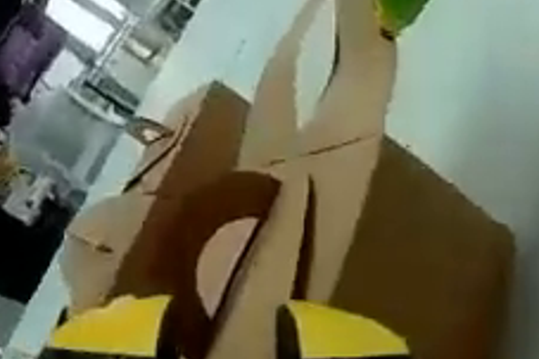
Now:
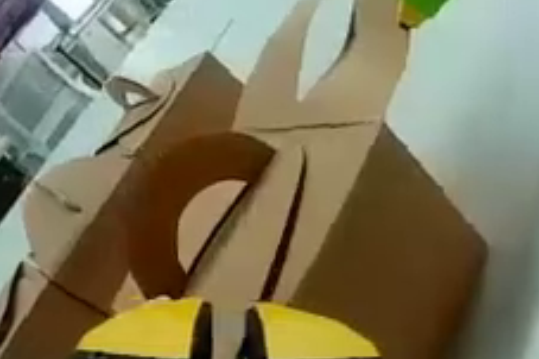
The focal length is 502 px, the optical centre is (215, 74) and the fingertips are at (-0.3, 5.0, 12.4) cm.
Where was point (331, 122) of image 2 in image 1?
[332, 144]
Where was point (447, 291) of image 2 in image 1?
[479, 294]
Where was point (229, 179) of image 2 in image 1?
[240, 218]
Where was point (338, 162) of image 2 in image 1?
[344, 186]
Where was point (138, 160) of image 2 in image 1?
[160, 198]
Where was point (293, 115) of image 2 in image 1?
[295, 143]
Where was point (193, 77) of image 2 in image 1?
[203, 107]
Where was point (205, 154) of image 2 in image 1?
[214, 196]
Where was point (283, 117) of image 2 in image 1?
[286, 147]
